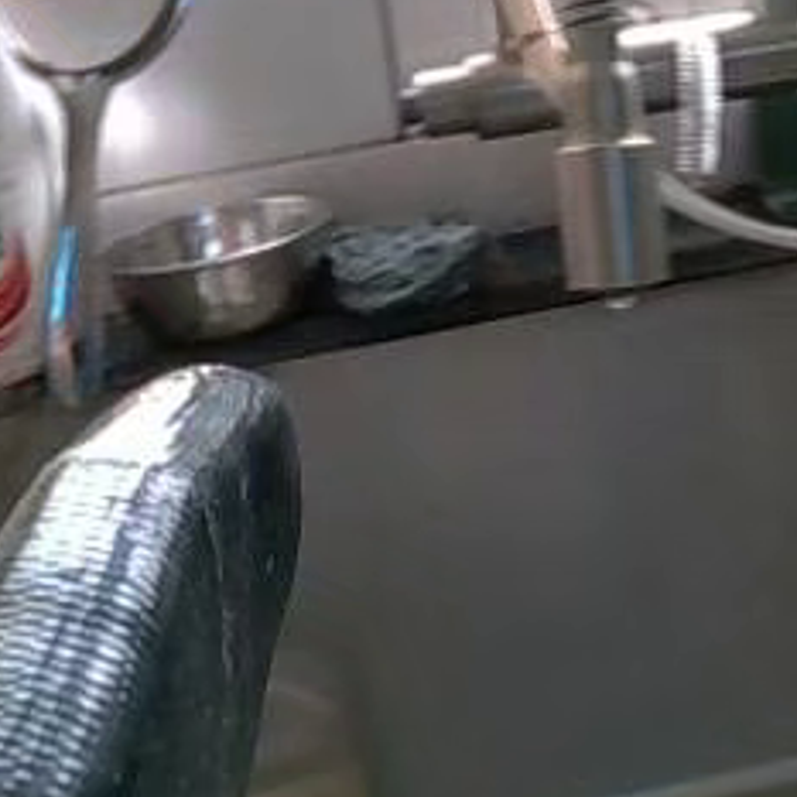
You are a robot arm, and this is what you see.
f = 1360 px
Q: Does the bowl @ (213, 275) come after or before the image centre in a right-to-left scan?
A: After
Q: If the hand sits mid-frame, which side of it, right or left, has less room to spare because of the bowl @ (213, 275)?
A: Left
